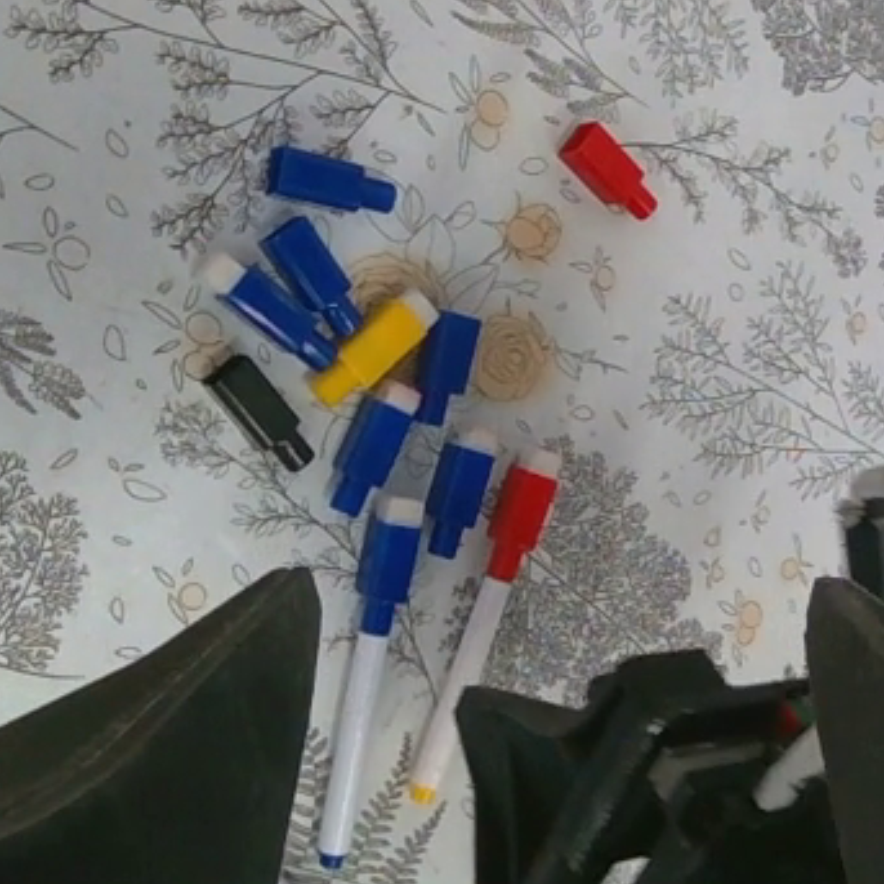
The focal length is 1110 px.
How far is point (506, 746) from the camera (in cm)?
28.2
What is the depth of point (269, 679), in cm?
12.4
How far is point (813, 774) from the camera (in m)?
0.21
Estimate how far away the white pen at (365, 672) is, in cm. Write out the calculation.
Real size ≈ 11.0 cm
Edge pixels: (326, 866), (400, 499)
Size in pixels = sqrt((400 - 326)^2 + (866 - 499)^2) = 374 px
Distance = focal length * real size / size in pixels = 1110 * 11.0 / 374 = 32.6 cm
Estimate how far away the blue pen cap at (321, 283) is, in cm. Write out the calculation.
Real size ≈ 3.4 cm
Edge pixels: (279, 227), (358, 332)
Size in pixels = sqrt((358 - 279)^2 + (332 - 227)^2) = 131 px
Distance = focal length * real size / size in pixels = 1110 * 3.4 / 131 = 28.8 cm
